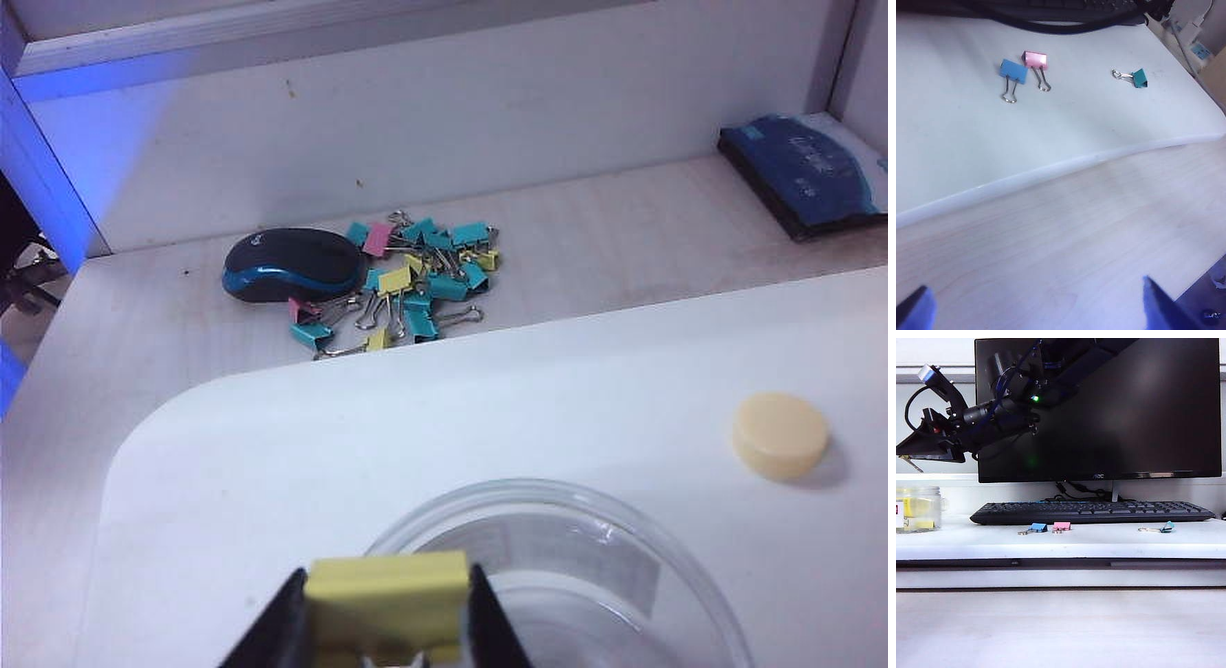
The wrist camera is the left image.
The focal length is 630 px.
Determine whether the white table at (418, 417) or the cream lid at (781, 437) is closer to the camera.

The cream lid

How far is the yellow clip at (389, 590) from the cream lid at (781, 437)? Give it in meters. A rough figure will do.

About 0.19 meters

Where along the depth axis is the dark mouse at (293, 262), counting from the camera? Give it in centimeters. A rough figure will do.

About 43 centimeters

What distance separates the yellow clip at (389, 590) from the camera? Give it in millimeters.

About 95 millimeters

